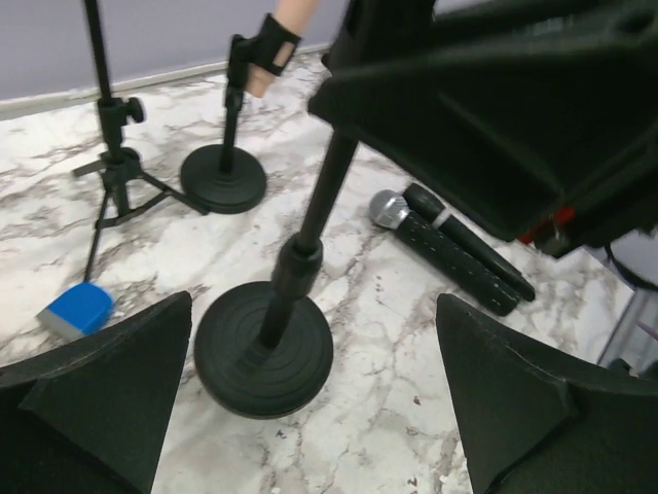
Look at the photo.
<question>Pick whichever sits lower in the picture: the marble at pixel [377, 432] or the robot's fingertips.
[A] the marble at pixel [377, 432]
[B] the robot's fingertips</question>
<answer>[A] the marble at pixel [377, 432]</answer>
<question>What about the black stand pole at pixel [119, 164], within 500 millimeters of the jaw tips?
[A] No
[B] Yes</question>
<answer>[B] Yes</answer>
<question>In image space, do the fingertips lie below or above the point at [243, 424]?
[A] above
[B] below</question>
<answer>[A] above</answer>
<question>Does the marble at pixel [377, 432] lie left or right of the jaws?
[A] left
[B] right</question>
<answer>[B] right</answer>
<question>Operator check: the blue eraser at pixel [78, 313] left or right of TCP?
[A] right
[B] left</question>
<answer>[B] left</answer>
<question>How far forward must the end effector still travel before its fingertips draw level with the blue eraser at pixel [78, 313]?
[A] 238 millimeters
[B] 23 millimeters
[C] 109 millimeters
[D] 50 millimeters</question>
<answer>[C] 109 millimeters</answer>
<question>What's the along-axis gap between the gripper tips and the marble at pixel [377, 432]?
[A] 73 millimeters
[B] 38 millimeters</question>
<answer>[B] 38 millimeters</answer>
